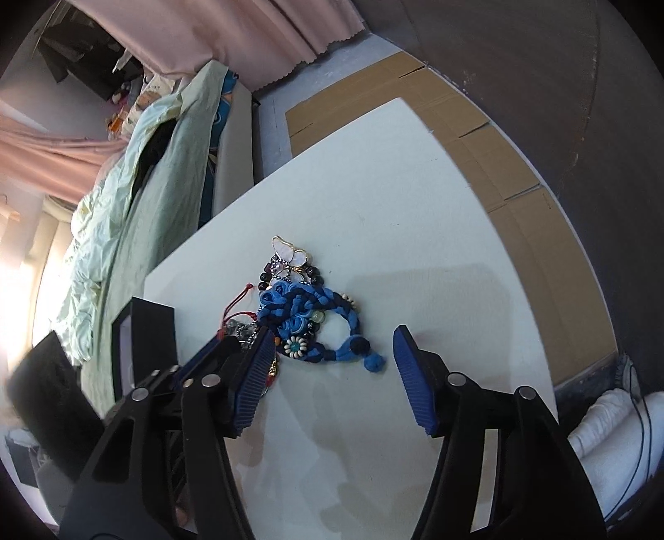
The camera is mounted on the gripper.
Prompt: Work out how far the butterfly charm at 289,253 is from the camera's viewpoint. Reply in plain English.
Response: Maybe 7.0 inches.

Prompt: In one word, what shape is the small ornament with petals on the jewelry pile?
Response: Flower

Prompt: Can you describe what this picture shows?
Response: A gripper with two fingers reaches toward a small pile of bracelets and other jewelry on a white tabletop, with a bed and curtains in the background.

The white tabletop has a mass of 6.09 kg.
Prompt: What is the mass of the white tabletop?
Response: The white tabletop has a mass of 6.09 kg.

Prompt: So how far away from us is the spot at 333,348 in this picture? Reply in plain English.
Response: 6.1 inches from the camera.

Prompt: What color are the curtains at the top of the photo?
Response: Pale pink

